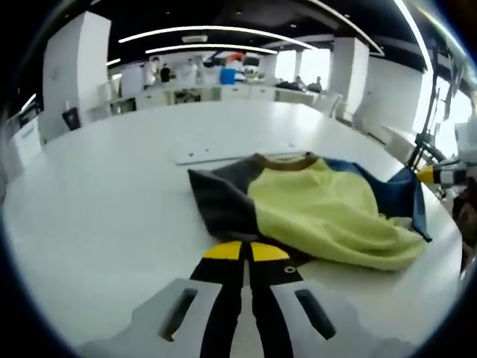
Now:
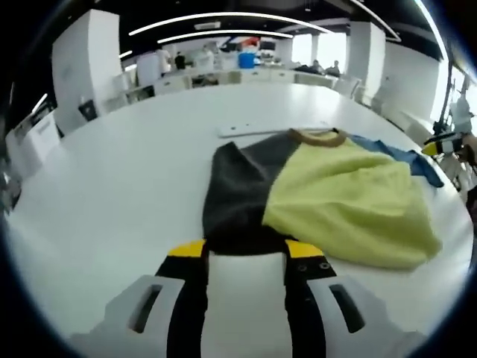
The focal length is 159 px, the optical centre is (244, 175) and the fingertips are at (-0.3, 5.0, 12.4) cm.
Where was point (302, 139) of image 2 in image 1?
[266, 164]
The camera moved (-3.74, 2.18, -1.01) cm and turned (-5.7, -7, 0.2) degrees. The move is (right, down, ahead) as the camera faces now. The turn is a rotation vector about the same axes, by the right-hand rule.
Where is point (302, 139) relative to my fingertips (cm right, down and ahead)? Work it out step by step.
In image 1: (266, 164)
Lens distortion: too large to triangulate
Estimated depth: about 26.8 cm
Right of the camera: about 10.6 cm
Down from the camera: about -6.5 cm
Offset = (right, down, depth) - fingertips = (10.6, -6.5, 26.8) - (-0.3, 5.0, 12.4) = (10.9, -11.5, 14.4) cm
Between the fingers? no
